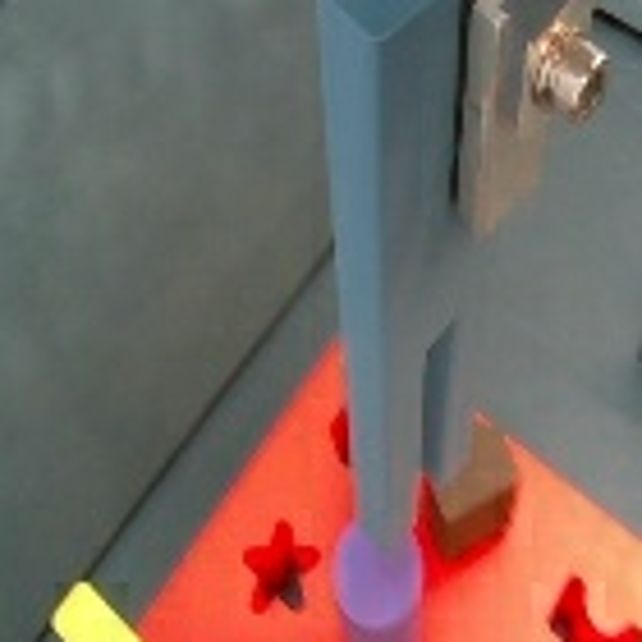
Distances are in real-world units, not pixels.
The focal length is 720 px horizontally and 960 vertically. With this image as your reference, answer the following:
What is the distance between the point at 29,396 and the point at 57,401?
0.014m

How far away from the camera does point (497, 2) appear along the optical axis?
11.9cm

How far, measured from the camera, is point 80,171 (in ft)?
1.398

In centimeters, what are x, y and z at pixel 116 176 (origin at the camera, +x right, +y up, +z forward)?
(-11.8, 6.4, 43.7)

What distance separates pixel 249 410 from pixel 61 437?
0.363 feet

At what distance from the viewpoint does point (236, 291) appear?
1.565ft

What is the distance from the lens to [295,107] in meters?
0.499

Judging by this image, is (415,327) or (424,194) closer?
(424,194)

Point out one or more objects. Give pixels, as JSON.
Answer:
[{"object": "board", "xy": [231, 492]}]

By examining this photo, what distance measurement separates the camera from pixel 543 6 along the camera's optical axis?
119mm

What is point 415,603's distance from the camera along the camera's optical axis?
10.07 inches

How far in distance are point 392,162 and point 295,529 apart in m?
0.263

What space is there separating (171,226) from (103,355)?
71mm

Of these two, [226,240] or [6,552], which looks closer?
[6,552]

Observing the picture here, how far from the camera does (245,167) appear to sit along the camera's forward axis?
1.571ft

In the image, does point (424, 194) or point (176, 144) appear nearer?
point (424, 194)

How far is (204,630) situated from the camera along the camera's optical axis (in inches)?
14.23

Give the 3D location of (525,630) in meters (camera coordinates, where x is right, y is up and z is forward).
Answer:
(0.099, -0.113, 0.341)
